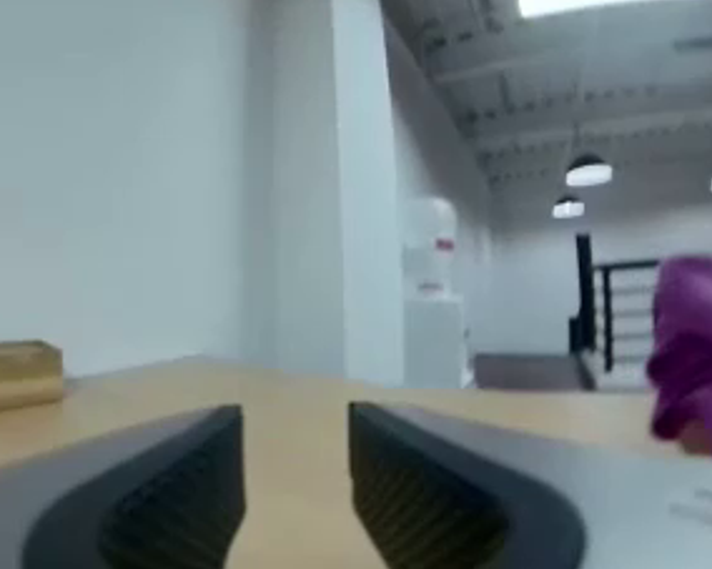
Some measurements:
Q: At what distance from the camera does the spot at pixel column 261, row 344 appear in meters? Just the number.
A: 1.07
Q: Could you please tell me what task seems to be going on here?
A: Unclear; the open gripper holds nothing visible
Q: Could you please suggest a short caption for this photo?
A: Gripper's view across a tabletop
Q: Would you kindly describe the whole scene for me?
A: Two dark gripper fingers reach over a light wood-coloured surface, with a tan, box-like object at the left edge and someone's purple sleeve at the right. Behind them are white walls, a column and what looks like a white water dispenser. Farther back, there are dark railings and hanging lamps beneath a high ceiling.
